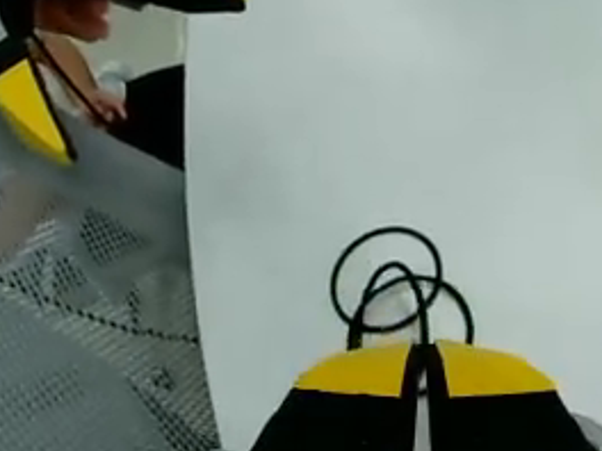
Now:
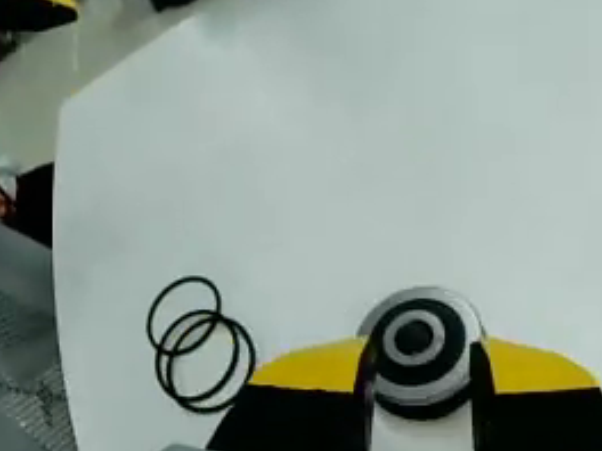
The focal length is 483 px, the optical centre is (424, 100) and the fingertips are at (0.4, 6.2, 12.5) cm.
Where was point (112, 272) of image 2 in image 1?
[245, 199]
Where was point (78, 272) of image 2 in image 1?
[216, 209]
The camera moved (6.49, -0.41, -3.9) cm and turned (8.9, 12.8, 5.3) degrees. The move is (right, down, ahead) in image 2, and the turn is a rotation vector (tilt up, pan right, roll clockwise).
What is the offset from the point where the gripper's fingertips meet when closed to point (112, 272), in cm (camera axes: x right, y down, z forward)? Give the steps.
Same point in image 1: (245, 199)
Lens distortion: too large to triangulate
Estimated depth ≈ 21.5 cm
Right of the camera ≈ -17.3 cm
Down from the camera ≈ 9.5 cm
From the fingertips = (right, down, depth) - fingertips = (-17.3, 9.5, 21.5) - (0.4, 6.2, 12.5) = (-17.7, 3.3, 9.0) cm
Would closing now pinch that exact spot? no
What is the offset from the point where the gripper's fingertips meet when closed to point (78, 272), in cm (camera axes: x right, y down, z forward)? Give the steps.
Same point in image 1: (216, 209)
Lens distortion: too large to triangulate
Estimated depth ≈ 22.0 cm
Right of the camera ≈ -20.6 cm
Down from the camera ≈ 10.2 cm
From the fingertips = (right, down, depth) - fingertips = (-20.6, 10.2, 22.0) - (0.4, 6.2, 12.5) = (-21.0, 4.0, 9.5) cm
Would closing now pinch that exact spot? no
